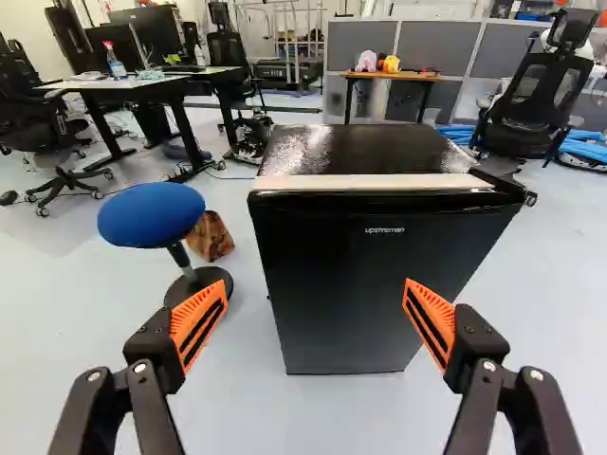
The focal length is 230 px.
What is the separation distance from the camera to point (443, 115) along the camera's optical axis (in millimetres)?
2798

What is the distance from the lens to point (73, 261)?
4.406 feet

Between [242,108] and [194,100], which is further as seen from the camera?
[194,100]

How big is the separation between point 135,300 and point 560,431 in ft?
4.823

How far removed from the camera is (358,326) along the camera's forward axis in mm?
627

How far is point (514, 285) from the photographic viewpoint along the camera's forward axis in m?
1.185

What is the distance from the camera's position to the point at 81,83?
146.4 centimetres

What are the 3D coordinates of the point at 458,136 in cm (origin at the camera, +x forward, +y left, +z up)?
(268.7, -174.0, 120.2)

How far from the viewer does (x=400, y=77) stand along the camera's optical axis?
2.306 m

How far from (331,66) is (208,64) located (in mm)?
1414

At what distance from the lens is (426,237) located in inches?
16.43

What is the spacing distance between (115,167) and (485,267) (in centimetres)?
344.3

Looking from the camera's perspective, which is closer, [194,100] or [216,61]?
[216,61]

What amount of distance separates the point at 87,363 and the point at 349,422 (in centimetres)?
106.8

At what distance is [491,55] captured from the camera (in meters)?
2.311

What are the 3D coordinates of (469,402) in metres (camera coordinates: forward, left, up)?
(0.089, -0.063, -0.067)

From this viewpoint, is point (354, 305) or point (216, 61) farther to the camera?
point (216, 61)

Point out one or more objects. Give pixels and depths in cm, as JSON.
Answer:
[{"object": "fridge", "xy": [352, 261], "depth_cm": 45.1}, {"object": "hinge", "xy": [520, 191], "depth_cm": 37.1}]
